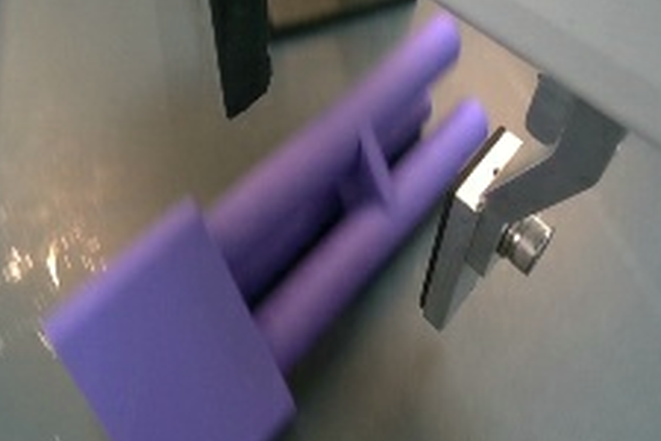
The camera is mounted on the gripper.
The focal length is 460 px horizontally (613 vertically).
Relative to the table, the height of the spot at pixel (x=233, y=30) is 55 mm.
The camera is 141 mm above the table.
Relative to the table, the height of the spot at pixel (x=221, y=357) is 36 mm.
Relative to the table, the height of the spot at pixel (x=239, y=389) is 30 mm.
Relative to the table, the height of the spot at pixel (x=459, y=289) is 28 mm.
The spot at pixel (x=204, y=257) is 49 mm above the table.
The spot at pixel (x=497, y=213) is 55 mm above the table.
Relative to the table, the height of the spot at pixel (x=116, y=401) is 43 mm.
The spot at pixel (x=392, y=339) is 0 mm above the table.
